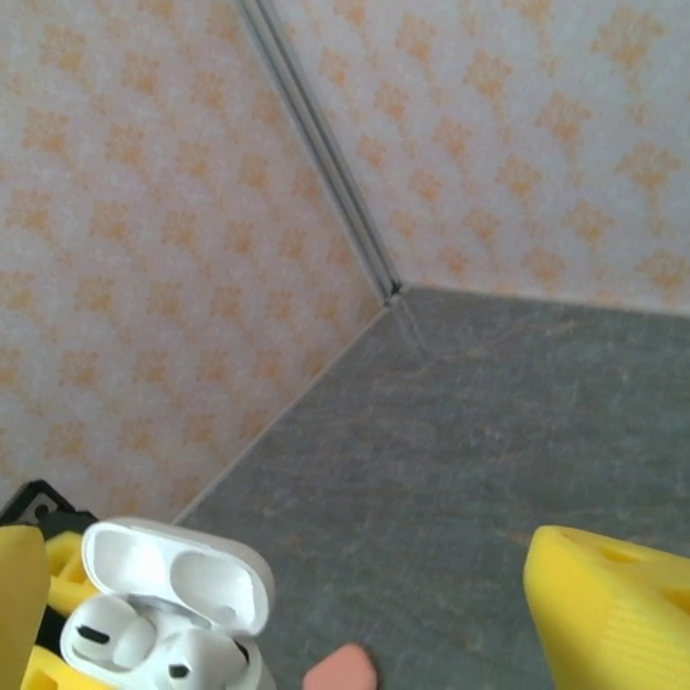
Want the lid farther from the image centre? Push it from which side, left or right?
right
For someone facing the lens head-on, which arm, right or left, would have to reach across their body to touch the lid?
left
